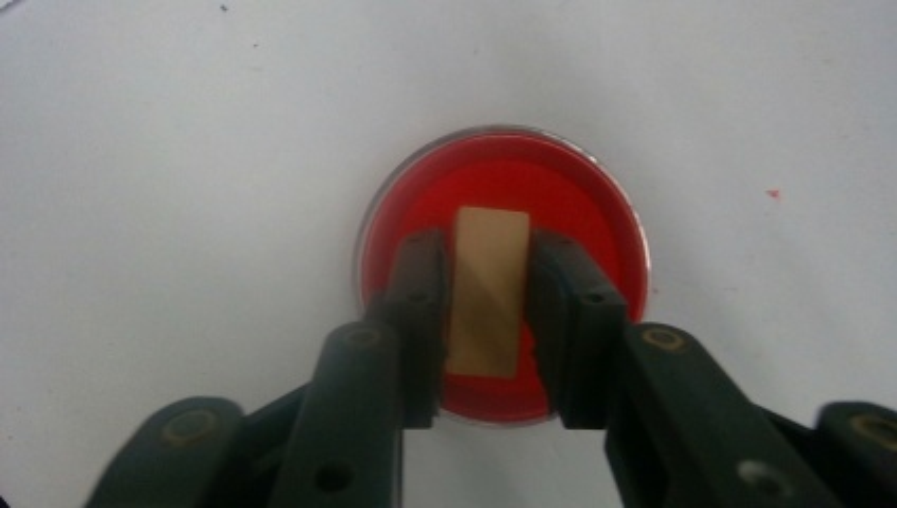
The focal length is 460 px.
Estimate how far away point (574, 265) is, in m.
0.084
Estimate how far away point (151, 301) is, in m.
0.128
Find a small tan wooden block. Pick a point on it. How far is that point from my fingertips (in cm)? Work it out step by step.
Where the fingertips would meet: pixel (484, 280), depth ≈ 11.2 cm
Small tan wooden block: pixel (487, 288), depth ≈ 9.3 cm
Ahead = object depth - fingertip depth = 9.3 - 11.2 = -1.9 cm
Right of the fingertips ≈ -0.1 cm
Down from the fingertips ≈ 0.1 cm
Straight-line distance = √(ahead² + right² + down²) = √((-1.9)² + (-0.1)² + 0.1²) = 1.9 cm
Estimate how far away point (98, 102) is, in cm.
12.6
